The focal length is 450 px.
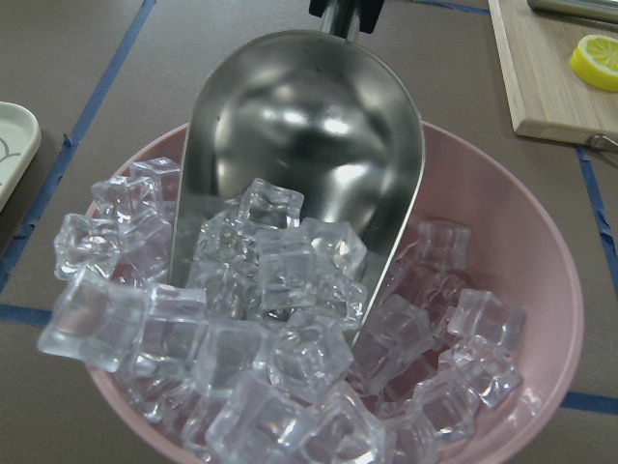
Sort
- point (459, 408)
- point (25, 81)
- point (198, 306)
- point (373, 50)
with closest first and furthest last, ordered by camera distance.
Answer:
point (198, 306) → point (459, 408) → point (25, 81) → point (373, 50)

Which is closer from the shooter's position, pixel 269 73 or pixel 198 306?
pixel 198 306

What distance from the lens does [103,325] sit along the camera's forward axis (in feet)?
0.510

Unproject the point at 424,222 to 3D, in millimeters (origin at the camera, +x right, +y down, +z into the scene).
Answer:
(63, -6, 248)

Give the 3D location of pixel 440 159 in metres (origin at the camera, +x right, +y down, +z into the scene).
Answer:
(0.068, -0.039, 0.233)

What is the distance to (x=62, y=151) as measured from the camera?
32.1 cm

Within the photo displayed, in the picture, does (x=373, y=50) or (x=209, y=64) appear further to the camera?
(x=373, y=50)

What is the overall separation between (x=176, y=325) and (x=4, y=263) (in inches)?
7.08

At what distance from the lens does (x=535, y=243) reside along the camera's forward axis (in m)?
0.214

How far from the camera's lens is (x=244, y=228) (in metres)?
0.179

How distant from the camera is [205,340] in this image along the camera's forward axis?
15.5 cm

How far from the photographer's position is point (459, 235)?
0.240m

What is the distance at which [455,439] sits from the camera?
176 millimetres

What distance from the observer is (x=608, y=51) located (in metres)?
0.402

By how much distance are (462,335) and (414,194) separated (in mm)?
72

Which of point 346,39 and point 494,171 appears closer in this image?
point 346,39

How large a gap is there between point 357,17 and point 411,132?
5.6 cm

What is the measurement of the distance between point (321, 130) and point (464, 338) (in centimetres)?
11.5

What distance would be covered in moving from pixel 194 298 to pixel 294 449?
6.1 cm

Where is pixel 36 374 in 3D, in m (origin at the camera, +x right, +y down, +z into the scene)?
(-0.147, 0.075, 0.240)

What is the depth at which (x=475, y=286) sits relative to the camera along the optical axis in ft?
0.790

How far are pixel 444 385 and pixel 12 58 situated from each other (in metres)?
0.405

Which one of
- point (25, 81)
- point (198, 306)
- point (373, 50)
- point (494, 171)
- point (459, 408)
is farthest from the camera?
point (373, 50)
